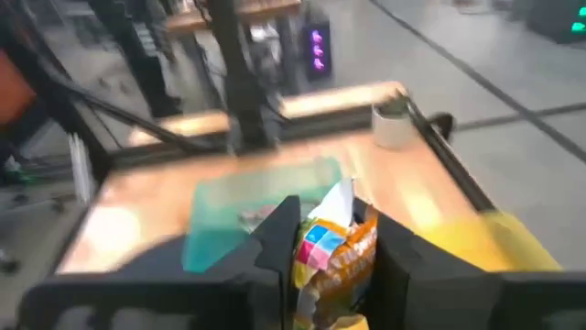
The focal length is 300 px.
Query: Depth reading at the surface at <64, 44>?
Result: About 3.22 m
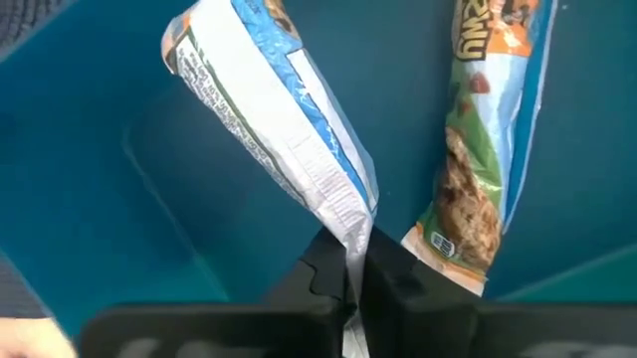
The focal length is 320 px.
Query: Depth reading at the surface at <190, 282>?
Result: About 0.16 m
